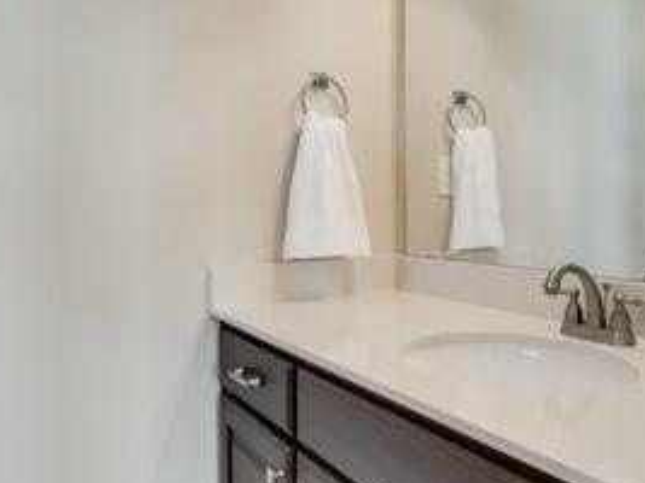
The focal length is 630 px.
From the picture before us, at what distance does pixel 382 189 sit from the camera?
1.82 metres

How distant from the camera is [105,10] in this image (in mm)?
1420

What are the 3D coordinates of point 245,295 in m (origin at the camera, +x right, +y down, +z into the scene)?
(-0.18, 0.13, 1.61)

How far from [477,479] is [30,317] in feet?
3.39

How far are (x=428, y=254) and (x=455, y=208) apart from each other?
0.16 meters

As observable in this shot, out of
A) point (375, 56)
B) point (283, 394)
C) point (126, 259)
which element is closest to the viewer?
point (283, 394)

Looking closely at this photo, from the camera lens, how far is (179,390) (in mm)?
1565

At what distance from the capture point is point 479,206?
5.25 feet

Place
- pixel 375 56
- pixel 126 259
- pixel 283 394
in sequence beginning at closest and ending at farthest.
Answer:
1. pixel 283 394
2. pixel 126 259
3. pixel 375 56

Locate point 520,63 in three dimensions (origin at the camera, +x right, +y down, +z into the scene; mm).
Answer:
(495, -440, 1476)

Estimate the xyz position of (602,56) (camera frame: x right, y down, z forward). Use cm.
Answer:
(60, -40, 126)

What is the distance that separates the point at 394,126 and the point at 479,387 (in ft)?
3.58

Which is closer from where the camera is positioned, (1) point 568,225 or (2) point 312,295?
(1) point 568,225

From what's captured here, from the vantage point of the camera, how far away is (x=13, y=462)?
1.41 metres

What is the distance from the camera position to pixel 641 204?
3.89ft

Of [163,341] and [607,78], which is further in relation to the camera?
[163,341]

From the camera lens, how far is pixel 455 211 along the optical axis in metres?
1.66

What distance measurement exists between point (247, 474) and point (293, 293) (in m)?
0.45

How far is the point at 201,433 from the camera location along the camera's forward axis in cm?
159

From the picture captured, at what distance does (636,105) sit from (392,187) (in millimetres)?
780

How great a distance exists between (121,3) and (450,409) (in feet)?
3.81

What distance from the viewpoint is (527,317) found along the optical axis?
1379mm
